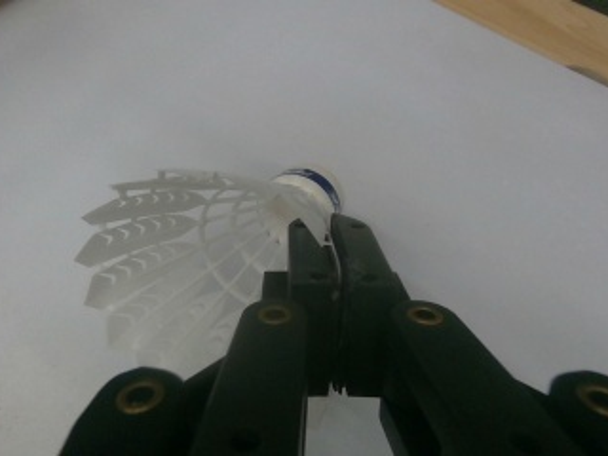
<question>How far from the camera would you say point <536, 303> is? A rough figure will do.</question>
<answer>0.19 meters</answer>
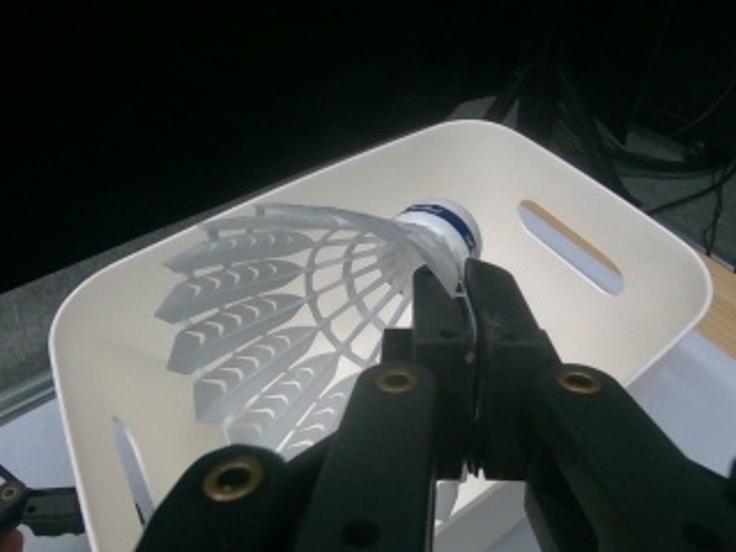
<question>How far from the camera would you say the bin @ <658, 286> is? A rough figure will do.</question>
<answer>0.24 meters</answer>
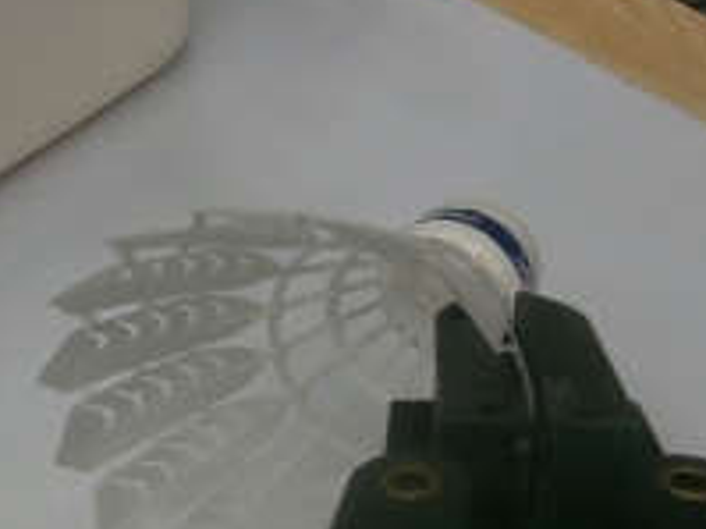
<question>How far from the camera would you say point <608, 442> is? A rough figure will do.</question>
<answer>0.07 meters</answer>
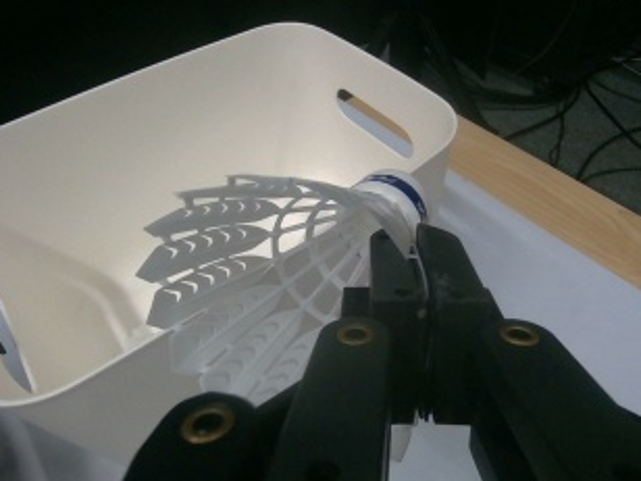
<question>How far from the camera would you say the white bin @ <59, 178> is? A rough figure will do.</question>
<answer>0.31 meters</answer>
